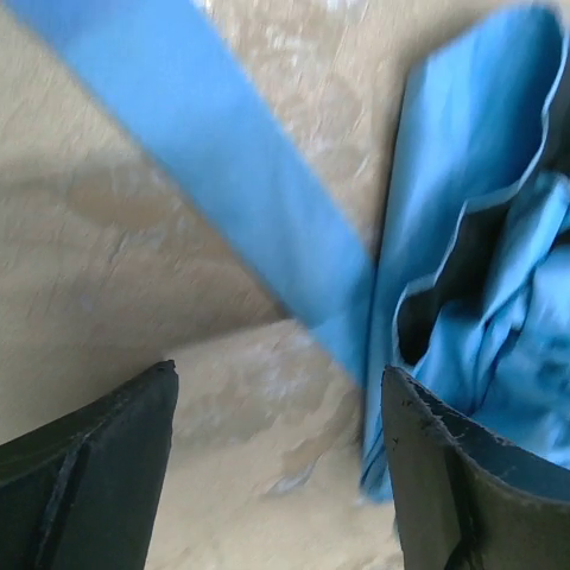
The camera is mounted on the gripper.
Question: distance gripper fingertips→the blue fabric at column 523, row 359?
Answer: The blue fabric at column 523, row 359 lies roughly 8cm from the fingertips.

